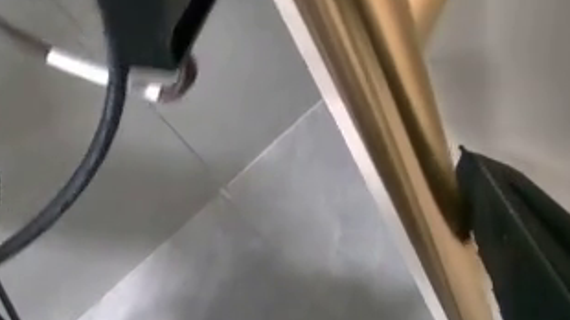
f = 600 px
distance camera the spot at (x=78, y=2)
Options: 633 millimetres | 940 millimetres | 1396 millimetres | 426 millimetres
633 millimetres

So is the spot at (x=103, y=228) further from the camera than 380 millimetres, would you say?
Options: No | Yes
Yes

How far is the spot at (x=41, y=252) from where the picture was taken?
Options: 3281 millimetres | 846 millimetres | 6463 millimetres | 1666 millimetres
846 millimetres

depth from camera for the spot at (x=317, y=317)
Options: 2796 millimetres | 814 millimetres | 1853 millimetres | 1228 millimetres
814 millimetres

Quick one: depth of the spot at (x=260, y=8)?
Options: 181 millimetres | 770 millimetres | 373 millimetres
770 millimetres

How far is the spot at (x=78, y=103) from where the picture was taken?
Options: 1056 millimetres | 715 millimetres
715 millimetres

